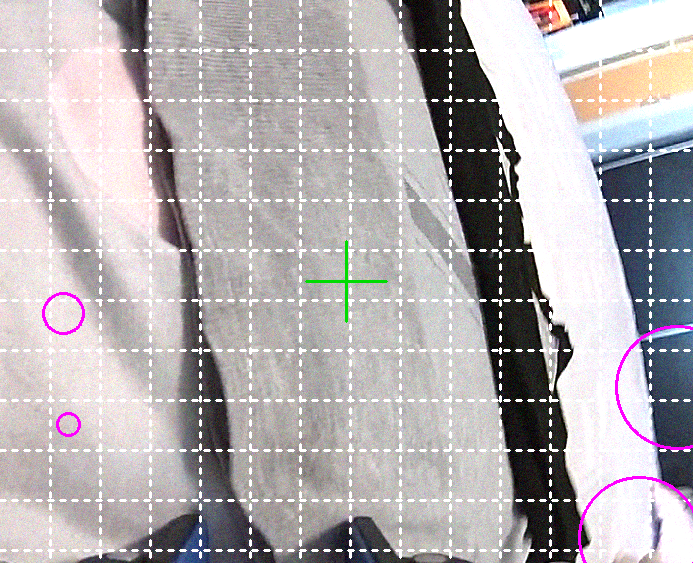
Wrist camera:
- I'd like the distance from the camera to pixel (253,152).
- It's about 7.4 in away.
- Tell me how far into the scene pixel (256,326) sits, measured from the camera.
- 6.6 in or so.
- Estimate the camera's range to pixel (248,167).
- 7.2 in.
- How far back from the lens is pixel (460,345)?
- 11.4 in or so.
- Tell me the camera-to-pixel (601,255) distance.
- Roughly 41.6 in.
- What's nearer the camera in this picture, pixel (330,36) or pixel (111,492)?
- pixel (111,492)
